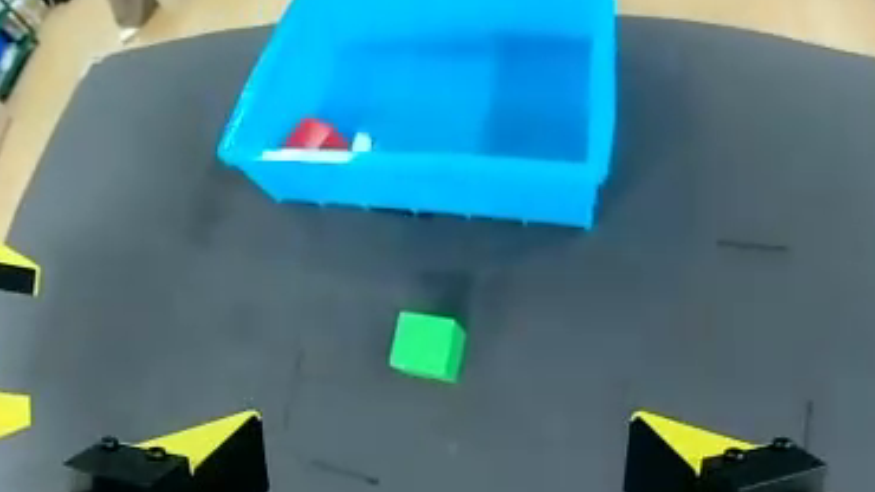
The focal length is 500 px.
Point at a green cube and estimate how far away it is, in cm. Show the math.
Pixel: (429, 341)
Edges: (392, 340), (462, 352)
Apparent size = √((462 − 392)² + (352 − 340)²) = 71 px
Physical size ≈ 3.7 cm
Distance from the camera = focal length × physical size / apparent size = 500 × 3.7 / 71 = 26.1 cm
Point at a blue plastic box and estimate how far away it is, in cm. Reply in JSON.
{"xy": [471, 65], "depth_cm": 35.0}
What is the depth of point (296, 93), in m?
0.34
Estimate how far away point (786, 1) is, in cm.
115.0
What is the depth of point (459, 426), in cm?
26.0
